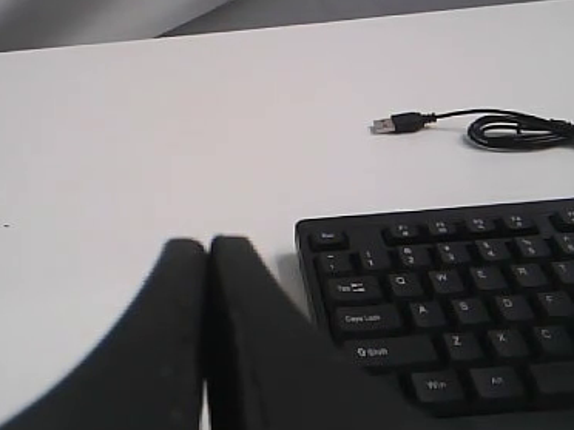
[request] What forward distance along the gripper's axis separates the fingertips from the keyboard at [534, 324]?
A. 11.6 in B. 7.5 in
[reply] B
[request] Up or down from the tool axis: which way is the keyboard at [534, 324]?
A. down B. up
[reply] A
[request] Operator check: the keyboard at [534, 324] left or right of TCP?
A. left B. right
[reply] B
